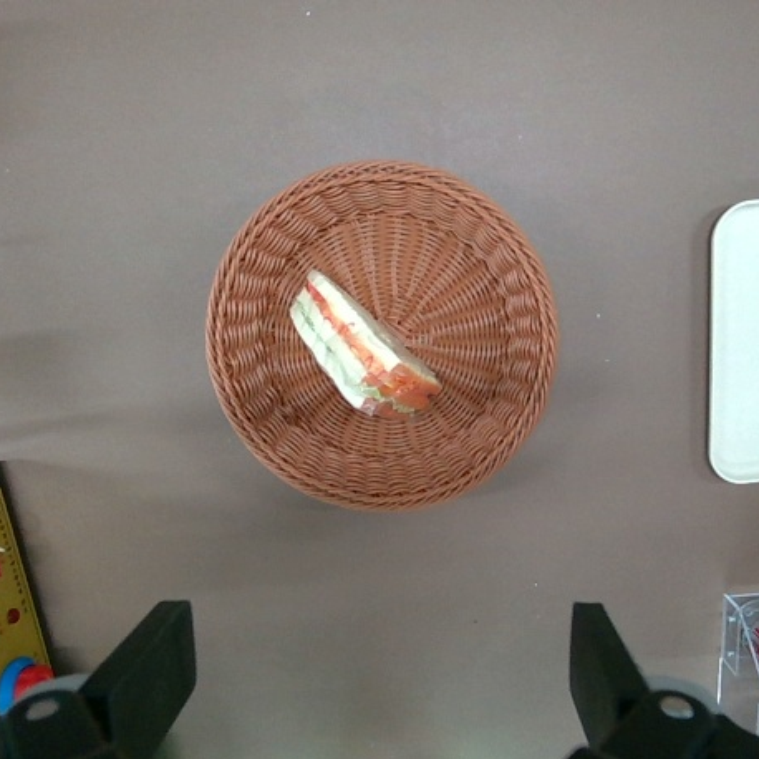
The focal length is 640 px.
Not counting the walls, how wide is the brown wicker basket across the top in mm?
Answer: 275
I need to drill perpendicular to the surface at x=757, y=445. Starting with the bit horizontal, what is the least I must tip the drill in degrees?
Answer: 90
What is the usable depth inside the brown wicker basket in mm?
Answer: 47
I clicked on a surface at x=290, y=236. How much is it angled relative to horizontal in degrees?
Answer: 54
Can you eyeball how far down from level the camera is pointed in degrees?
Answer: 79
